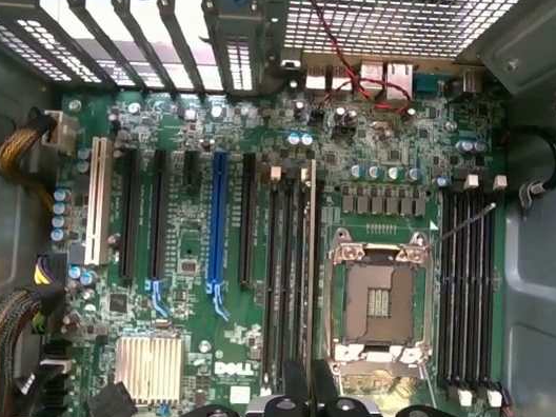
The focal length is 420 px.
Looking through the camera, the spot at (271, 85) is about 11.9 in away.
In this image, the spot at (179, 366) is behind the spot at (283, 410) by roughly 7.2 in.
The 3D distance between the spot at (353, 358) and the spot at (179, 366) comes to 4.7 in.
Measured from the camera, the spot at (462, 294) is 11.6 in away.
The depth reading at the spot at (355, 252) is 11.5 in.
